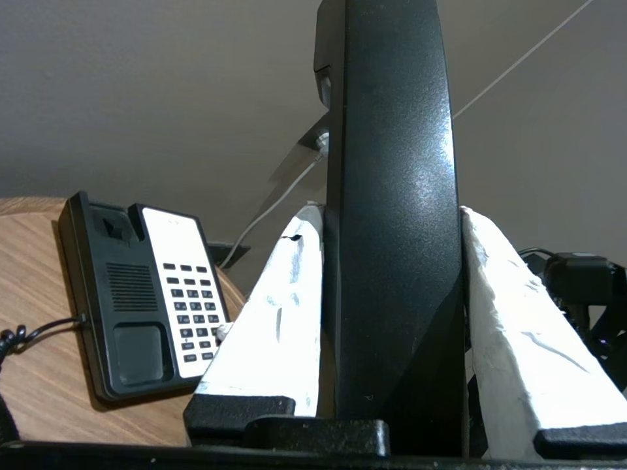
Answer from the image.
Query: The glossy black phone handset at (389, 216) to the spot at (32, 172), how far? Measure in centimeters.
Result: 55.8 cm
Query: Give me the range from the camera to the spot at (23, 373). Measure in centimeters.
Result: 36.6 cm
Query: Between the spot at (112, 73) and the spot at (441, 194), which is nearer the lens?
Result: the spot at (441, 194)
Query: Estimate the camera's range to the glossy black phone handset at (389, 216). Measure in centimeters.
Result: 10.3 cm
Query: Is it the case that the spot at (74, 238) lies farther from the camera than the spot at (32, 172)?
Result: no
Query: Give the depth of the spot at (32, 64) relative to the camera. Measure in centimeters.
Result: 43.2 cm
